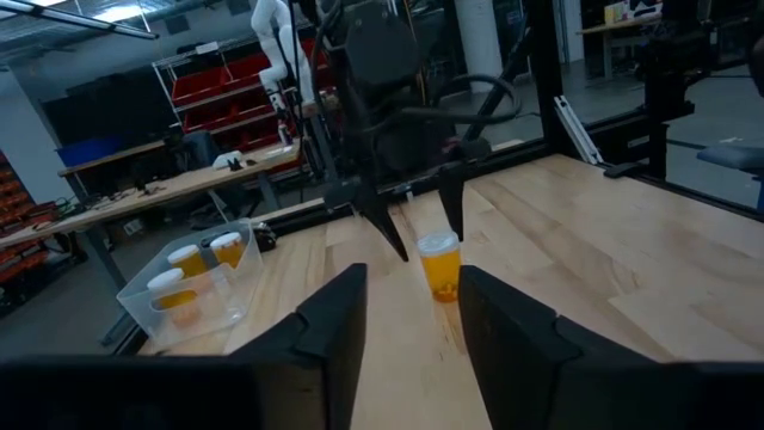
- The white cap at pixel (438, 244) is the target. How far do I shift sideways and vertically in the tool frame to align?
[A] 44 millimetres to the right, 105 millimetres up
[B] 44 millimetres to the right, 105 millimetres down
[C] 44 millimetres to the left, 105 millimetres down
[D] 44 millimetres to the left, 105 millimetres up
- [B]
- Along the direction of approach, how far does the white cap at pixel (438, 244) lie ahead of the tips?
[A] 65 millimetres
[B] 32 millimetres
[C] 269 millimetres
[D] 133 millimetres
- [C]
